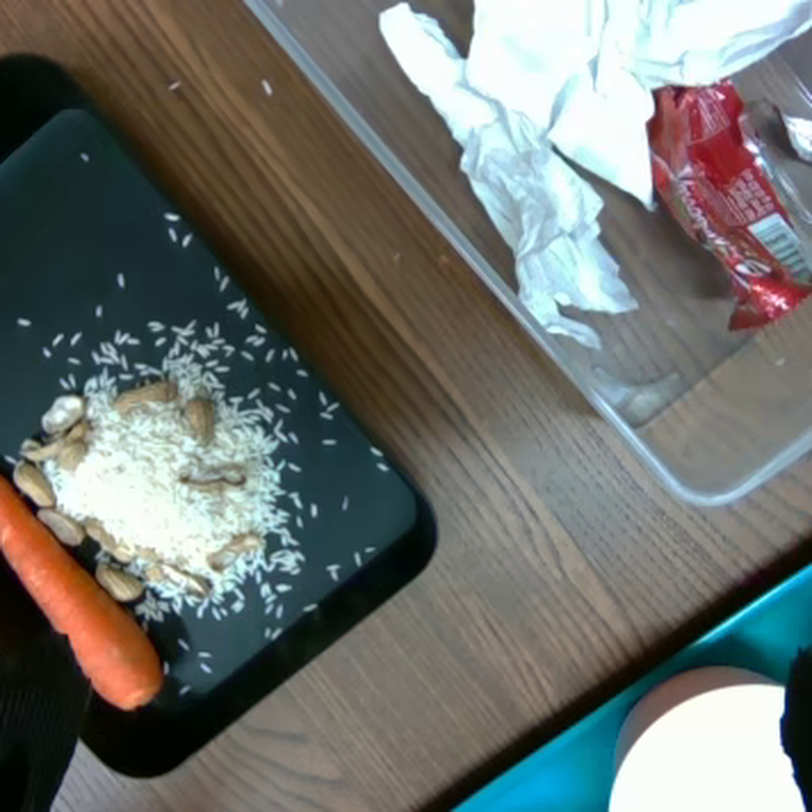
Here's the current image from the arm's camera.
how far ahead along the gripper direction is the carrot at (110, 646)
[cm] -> 17.6 centimeters.
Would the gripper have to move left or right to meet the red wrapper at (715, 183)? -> Right.
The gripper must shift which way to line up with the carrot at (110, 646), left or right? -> Left.
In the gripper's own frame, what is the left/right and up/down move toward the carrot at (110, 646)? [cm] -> Left: 14.4 centimeters, down: 16.5 centimeters.
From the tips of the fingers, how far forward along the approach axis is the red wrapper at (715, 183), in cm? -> 25.0 centimeters.
